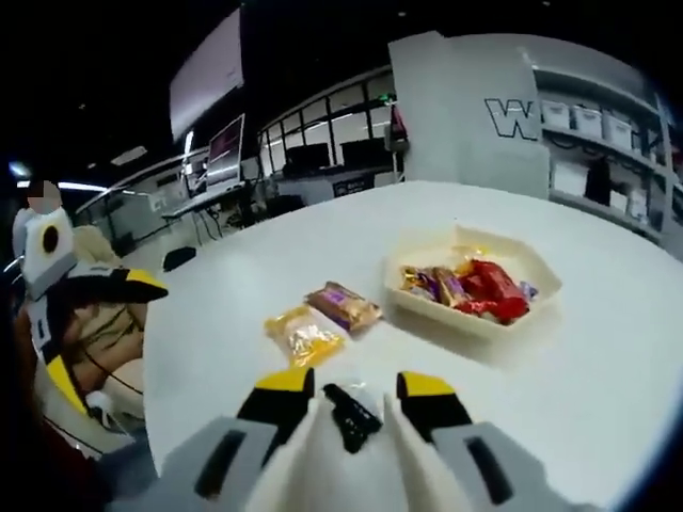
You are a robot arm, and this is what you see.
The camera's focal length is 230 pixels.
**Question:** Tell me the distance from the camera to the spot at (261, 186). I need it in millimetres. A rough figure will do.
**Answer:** approximately 4321mm

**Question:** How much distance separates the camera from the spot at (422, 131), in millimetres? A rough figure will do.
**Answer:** approximately 2087mm

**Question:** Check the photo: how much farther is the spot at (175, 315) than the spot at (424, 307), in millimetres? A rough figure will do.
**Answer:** approximately 61mm

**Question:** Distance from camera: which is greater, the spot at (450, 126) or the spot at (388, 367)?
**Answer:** the spot at (450, 126)

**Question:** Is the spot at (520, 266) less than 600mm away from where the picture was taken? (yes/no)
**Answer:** yes

